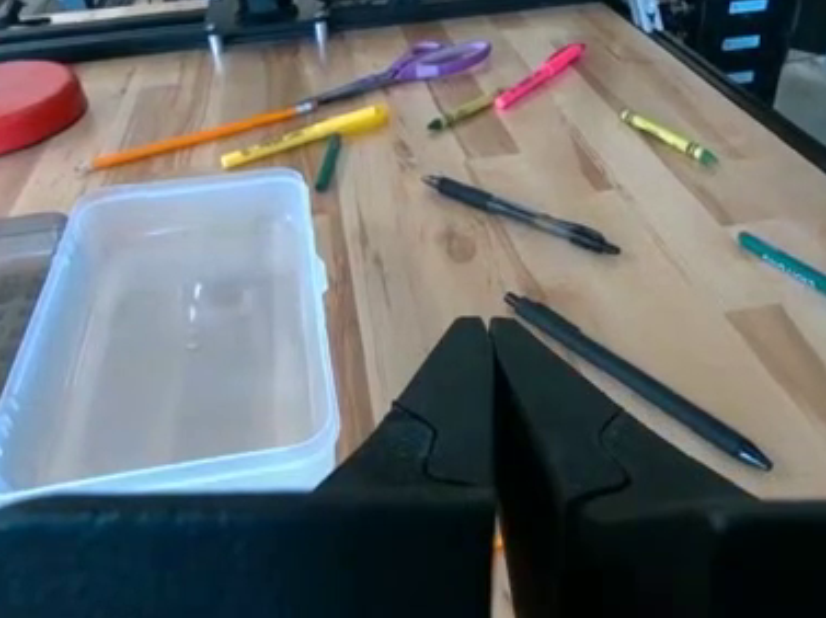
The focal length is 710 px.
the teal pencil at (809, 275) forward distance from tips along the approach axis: 0.248 m
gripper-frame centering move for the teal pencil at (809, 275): 0.189 m to the right; 0.093 m down
